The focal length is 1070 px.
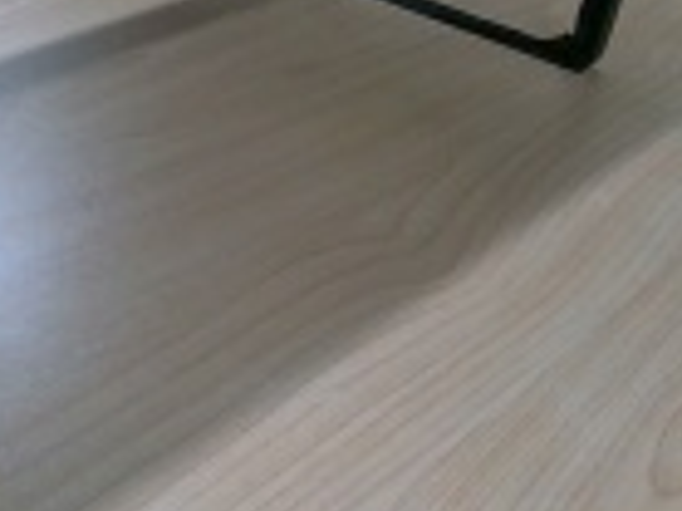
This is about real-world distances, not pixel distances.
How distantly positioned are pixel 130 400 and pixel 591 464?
0.13m

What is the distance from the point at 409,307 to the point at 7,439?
0.460ft

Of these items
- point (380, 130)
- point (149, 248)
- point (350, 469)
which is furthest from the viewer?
point (380, 130)

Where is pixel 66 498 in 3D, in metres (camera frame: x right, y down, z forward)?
(-0.071, 0.063, 0.265)

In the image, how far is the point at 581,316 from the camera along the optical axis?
36.6 cm

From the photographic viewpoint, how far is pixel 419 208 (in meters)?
0.41

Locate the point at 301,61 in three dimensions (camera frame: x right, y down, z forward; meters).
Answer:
(-0.020, -0.088, 0.506)

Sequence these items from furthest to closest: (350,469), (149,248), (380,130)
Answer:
1. (380,130)
2. (149,248)
3. (350,469)

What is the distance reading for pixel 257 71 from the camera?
49.1 centimetres

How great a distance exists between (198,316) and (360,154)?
0.13 metres

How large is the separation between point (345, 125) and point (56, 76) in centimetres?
12.8

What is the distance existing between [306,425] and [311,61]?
24.6 cm

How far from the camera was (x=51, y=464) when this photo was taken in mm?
274

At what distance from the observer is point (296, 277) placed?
362 millimetres

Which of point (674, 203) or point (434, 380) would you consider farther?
point (674, 203)

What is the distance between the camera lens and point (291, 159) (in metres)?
0.43

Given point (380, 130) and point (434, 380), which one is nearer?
point (434, 380)

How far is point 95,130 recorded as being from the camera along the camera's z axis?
0.43 m

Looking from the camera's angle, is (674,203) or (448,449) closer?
(448,449)

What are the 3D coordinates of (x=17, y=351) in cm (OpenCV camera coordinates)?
(-9.7, 2.8, 30.9)

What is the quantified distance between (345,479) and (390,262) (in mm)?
108

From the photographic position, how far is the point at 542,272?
38.6 cm

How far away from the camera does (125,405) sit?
298mm
